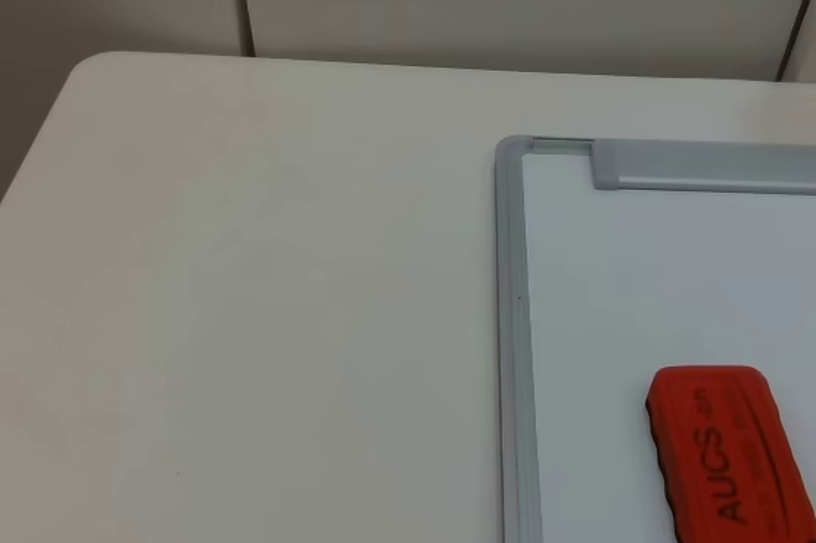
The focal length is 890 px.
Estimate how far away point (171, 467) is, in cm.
42.3
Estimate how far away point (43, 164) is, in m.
0.56
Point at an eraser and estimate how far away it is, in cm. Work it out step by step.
Position in the image: (744, 518)
Edge pixels: (667, 491), (794, 459)
Size in pixels = √((794 - 667)² + (491 - 459)²) = 131 px
Physical size ≈ 6.0 cm
Distance from the camera = focal length × physical size / size in pixels = 890 × 6.0 / 131 = 40.8 cm
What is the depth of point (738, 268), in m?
0.53
